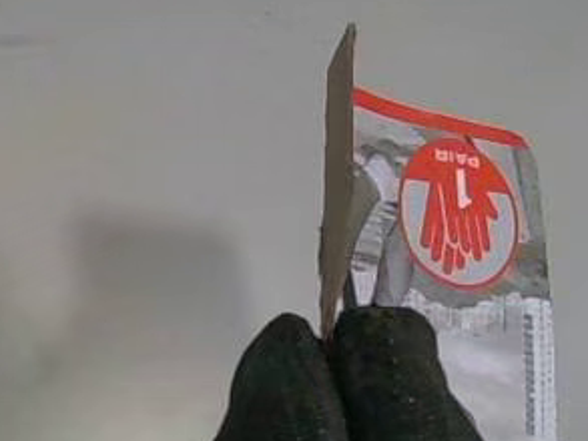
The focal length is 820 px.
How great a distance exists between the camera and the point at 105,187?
0.274 metres

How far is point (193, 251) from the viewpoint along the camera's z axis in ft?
0.899

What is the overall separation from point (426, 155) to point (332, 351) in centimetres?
7.0

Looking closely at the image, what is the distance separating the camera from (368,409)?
0.243 feet

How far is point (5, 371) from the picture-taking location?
8.27 inches

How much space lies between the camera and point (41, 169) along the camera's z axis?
0.873 ft

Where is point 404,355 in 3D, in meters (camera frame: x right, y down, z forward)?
(0.011, 0.014, 0.082)

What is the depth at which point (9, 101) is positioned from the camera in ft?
0.922

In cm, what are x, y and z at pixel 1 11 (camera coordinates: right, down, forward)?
(-11.2, -7.9, 31.1)

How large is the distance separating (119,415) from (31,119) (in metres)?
0.116

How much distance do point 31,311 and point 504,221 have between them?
5.44 inches

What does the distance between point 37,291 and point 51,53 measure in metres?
0.115

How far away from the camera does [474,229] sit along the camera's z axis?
0.485 feet

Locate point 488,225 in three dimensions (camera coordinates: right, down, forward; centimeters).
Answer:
(3.5, 0.1, 15.1)

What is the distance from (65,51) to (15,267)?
0.111 metres

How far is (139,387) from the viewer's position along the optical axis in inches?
8.93

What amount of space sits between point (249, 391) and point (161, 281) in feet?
0.608

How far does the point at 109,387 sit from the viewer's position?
8.74 inches
